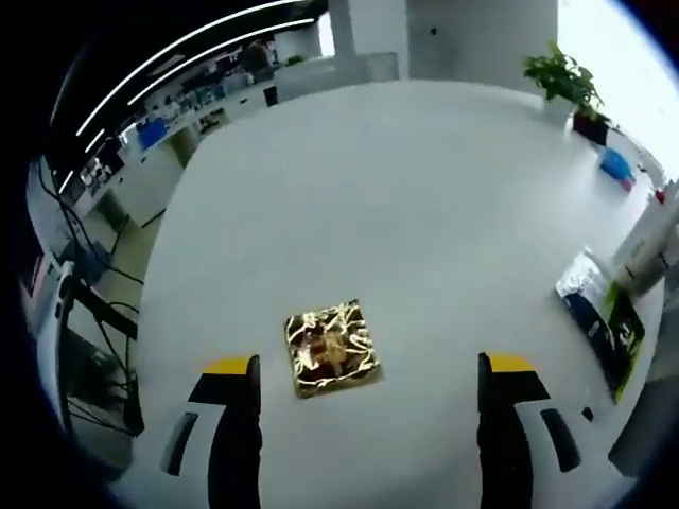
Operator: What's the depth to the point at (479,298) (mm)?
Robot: ~163mm.
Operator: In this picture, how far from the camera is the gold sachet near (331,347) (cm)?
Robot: ~15.3cm.
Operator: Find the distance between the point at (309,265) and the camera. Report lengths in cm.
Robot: ~19.8cm.
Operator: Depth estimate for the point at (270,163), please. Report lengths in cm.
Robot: ~33.2cm.
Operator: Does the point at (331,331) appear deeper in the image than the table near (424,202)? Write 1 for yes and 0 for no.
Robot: 0
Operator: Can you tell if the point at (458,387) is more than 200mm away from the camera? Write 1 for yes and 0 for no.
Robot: 0
